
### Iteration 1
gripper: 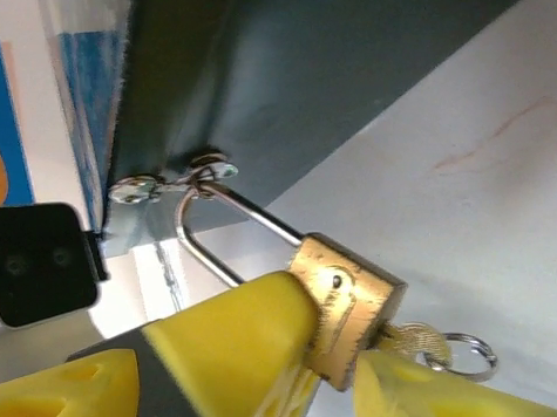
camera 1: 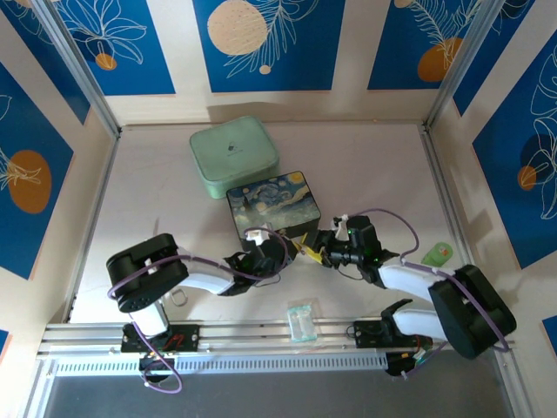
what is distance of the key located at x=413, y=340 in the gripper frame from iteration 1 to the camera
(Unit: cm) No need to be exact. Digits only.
11
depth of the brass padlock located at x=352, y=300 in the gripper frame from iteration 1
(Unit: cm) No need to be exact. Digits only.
11

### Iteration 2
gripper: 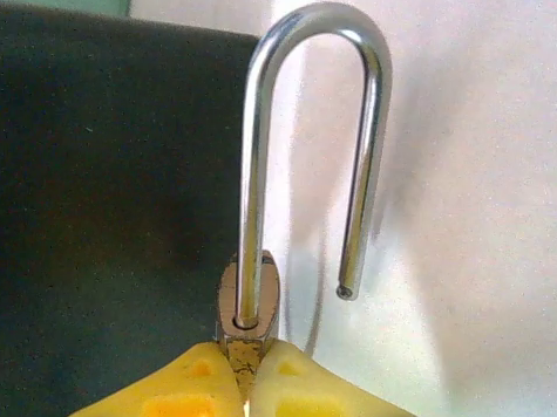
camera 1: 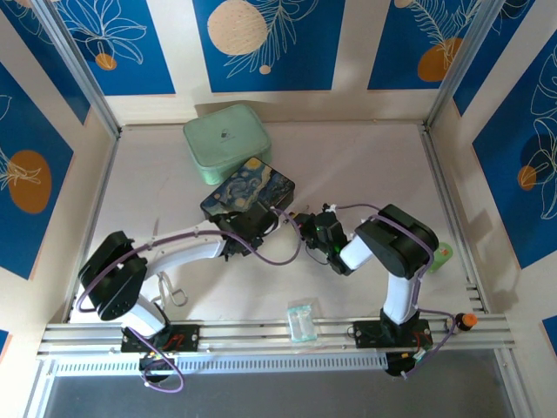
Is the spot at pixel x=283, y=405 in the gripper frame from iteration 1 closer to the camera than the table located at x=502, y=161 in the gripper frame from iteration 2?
no
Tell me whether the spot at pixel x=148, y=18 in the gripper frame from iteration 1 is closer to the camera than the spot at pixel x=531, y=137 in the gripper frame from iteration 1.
yes
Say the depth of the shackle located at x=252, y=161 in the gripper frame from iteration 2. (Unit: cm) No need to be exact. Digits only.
7
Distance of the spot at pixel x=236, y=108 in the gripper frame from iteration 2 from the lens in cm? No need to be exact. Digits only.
13
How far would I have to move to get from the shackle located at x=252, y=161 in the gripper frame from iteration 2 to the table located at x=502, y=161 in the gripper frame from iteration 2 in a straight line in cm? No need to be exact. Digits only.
4
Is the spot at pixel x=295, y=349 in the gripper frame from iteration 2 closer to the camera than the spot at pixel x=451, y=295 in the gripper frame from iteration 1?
yes
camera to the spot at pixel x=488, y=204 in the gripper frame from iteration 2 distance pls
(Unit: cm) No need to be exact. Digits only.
8
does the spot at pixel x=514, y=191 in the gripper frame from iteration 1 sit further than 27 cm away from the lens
no
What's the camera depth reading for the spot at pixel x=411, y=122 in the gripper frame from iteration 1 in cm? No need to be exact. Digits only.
14
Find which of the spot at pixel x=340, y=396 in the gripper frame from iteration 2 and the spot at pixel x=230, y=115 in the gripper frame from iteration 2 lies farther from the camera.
spot at pixel x=230, y=115 in the gripper frame from iteration 2
